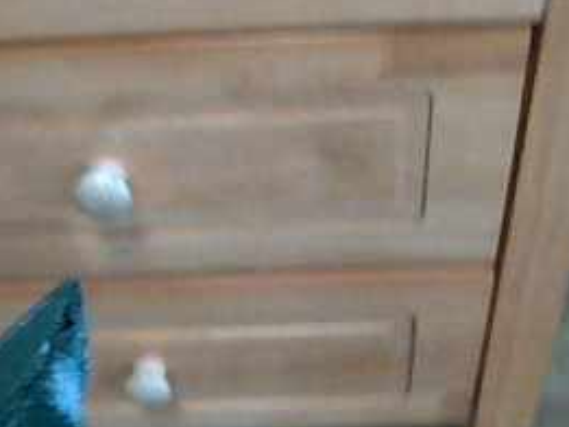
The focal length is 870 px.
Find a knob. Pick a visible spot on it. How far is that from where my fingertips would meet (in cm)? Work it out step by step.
Where the fingertips would meet: at (342, 301), depth ≈ 10.0 cm
Knob: at (149, 388), depth ≈ 47.9 cm
Ahead = object depth − fingertip depth = 47.9 − 10.0 = 37.9 cm
Right of the fingertips ≈ -7.7 cm
Down from the fingertips ≈ 13.4 cm
Straight-line distance = √(ahead² + right² + down²) = √(37.9² + (-7.7)² + 13.4²) = 40.9 cm
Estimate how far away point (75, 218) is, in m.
0.41
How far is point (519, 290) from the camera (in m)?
0.45
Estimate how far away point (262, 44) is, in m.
0.35
